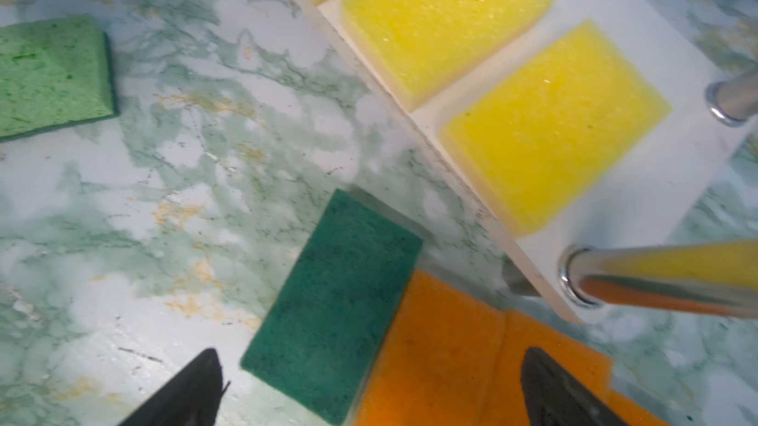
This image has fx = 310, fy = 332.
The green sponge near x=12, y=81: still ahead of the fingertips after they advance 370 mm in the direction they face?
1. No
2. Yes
1. No
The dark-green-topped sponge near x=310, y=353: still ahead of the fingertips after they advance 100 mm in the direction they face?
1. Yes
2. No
2. No
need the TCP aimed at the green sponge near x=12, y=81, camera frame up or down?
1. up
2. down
1. up
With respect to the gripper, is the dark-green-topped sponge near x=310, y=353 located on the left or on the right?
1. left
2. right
1. left
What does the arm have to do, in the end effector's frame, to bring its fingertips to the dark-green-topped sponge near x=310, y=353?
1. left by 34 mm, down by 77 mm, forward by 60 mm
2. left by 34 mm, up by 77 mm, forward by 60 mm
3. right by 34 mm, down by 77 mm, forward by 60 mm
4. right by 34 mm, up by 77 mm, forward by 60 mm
1. left by 34 mm, down by 77 mm, forward by 60 mm
